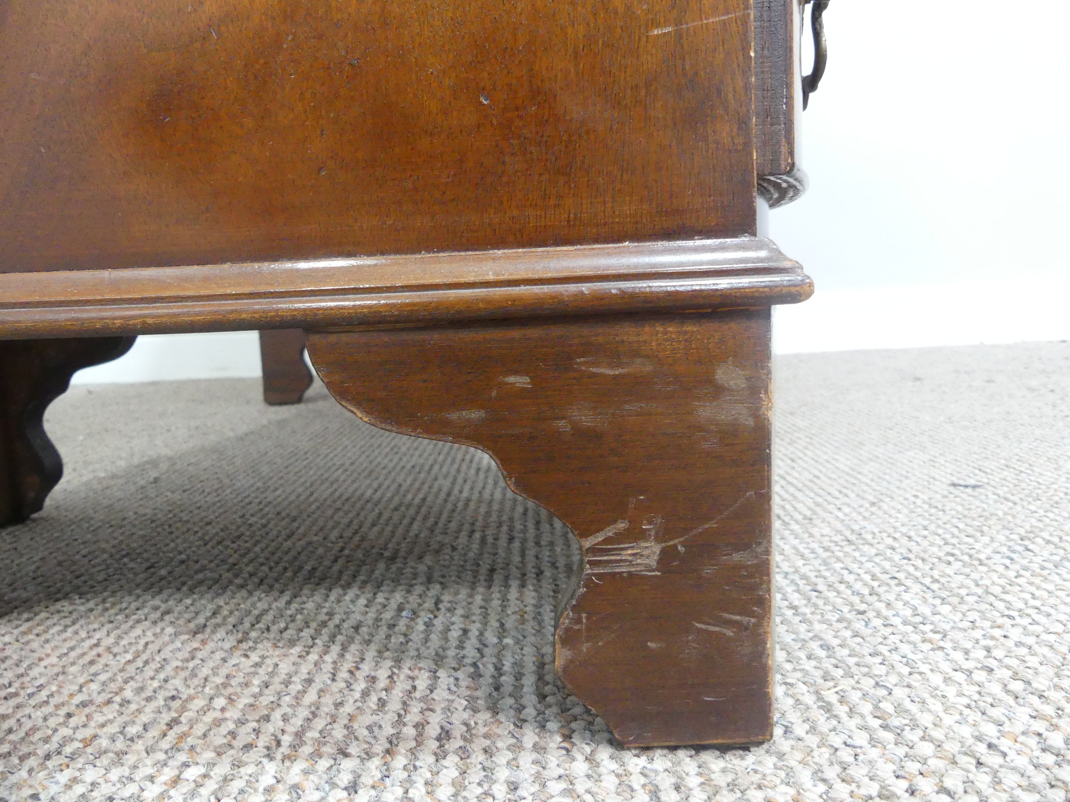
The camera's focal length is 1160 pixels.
Operator: How long is the carved bracket foot at [616, 489] please (cm)?
Robot: Looks like 17.0 centimeters.
